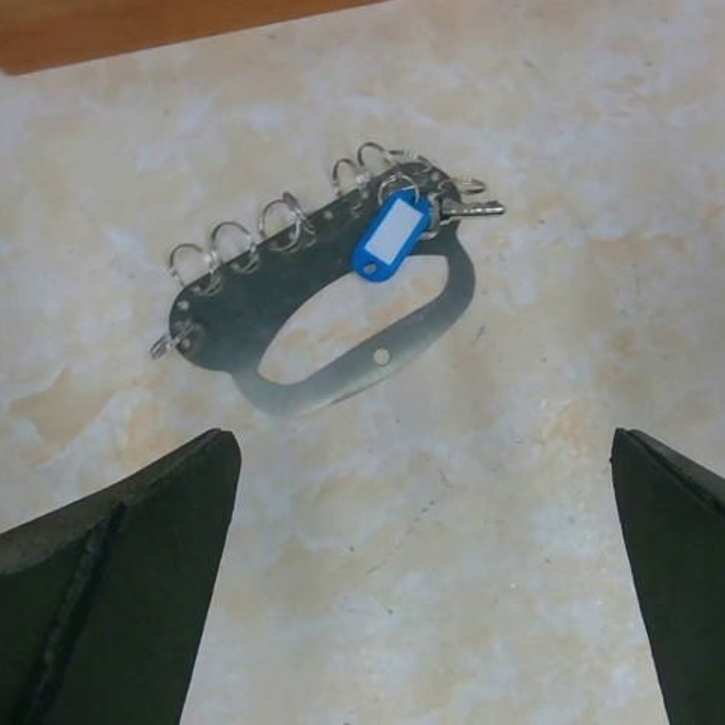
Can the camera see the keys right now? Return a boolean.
true
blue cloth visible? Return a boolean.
false
